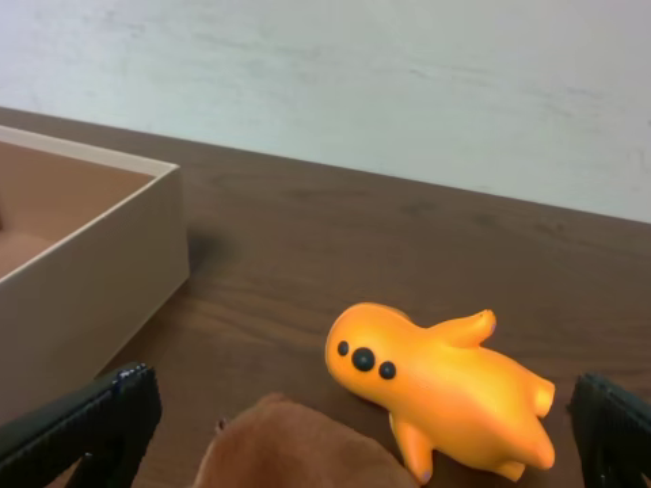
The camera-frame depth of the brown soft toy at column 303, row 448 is 19.3 cm.
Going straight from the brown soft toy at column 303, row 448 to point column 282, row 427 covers 1.3 cm.
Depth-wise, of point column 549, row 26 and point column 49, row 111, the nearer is point column 549, row 26.
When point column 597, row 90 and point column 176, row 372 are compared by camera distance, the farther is point column 597, row 90.
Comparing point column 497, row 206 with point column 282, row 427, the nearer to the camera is point column 282, row 427.
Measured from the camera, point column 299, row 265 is 42.1 cm away.
